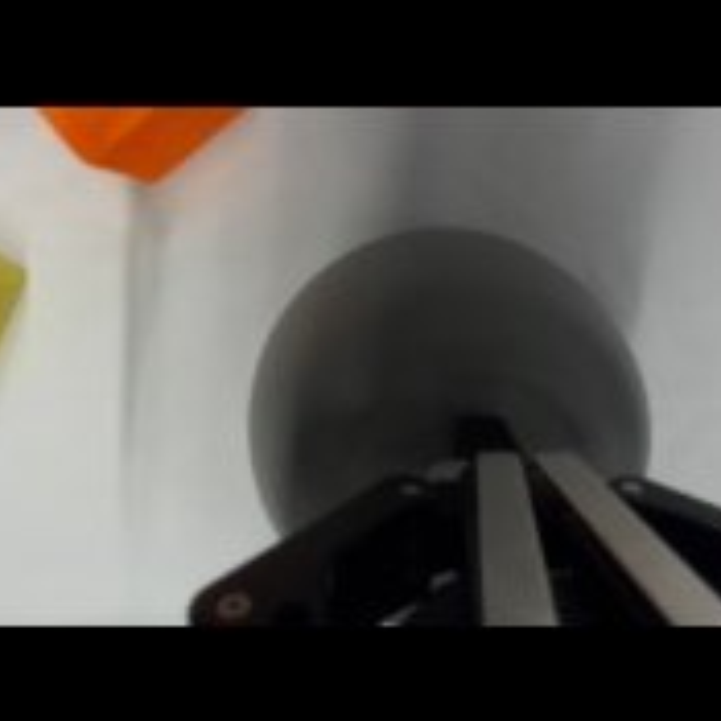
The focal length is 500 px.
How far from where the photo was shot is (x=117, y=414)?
0.22 m

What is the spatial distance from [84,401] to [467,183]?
0.18 m

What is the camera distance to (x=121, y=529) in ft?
0.76

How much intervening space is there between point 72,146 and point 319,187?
0.08 m

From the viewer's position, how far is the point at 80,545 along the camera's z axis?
0.765ft

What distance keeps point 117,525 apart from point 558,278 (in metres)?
0.22

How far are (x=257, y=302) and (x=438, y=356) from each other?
91 millimetres

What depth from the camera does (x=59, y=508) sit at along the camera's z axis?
229 millimetres

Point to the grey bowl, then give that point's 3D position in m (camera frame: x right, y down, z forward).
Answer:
(447, 368), at (0.027, 0.003, 0.152)

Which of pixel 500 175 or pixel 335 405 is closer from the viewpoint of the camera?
pixel 335 405

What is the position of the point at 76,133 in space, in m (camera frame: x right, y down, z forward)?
(-0.082, -0.065, 0.149)

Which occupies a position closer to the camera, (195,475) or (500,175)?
(500,175)

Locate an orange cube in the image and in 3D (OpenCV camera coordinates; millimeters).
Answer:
(133, 133), at (-69, -69, 158)

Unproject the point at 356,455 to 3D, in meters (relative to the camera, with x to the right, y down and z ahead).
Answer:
(-0.001, 0.029, 0.153)

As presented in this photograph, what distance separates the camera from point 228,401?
219mm

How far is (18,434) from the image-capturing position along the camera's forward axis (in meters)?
0.22

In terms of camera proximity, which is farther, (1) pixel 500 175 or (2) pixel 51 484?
(2) pixel 51 484

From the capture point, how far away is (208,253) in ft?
0.68

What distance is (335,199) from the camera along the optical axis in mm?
202
